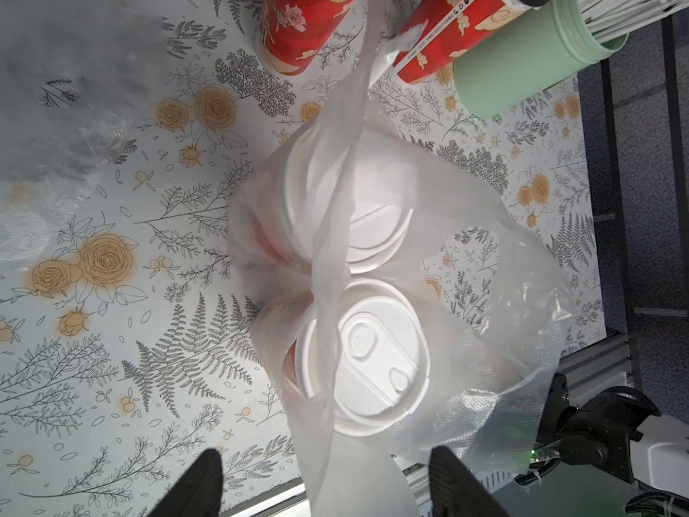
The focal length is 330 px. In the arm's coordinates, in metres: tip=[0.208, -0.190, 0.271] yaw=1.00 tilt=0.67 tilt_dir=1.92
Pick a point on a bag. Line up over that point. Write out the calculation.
Bag: pixel (477, 412)
Where the gripper would land: (211, 342)
Error right in the picture ≈ 0.133 m
Error up in the picture ≈ -0.024 m
Picture right, in the arm's axes = (cos(yaw), sin(yaw)) = (cos(1.00), sin(1.00)) = (0.540, 0.841)
Picture up, in the arm's axes = (-sin(yaw), cos(yaw)) = (-0.841, 0.540)
Move = error right * picture right + error up * picture up = 0.133 * (0.540, 0.841) + (-0.024) * (-0.841, 0.540) = (0.092, 0.099) m
New position = tip + move = (0.208, -0.190) + (0.092, 0.099) = (0.300, -0.091) m
Distance to move = sqrt(0.092^2 + 0.099^2) = 0.135 m
Lined up already (within 0.02 m)? 0.135 >= 0.02, so no
